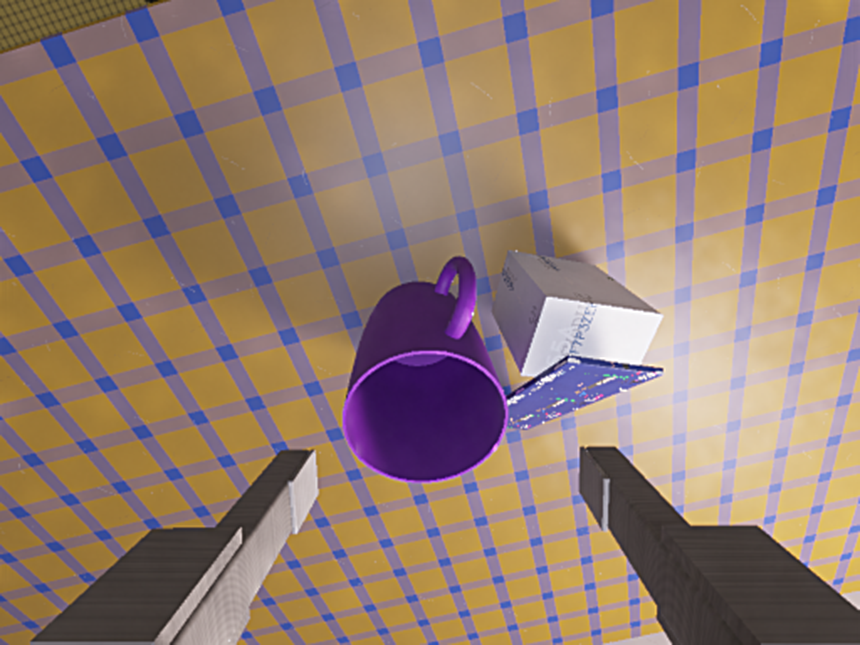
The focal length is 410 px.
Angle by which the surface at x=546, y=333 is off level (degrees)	1
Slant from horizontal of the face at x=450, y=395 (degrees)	86
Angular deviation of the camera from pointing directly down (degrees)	26
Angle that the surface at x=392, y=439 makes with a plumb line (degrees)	1
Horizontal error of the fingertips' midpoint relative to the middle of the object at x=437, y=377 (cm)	3.1
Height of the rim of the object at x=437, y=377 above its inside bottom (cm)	11.6
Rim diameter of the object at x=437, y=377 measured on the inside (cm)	8.6
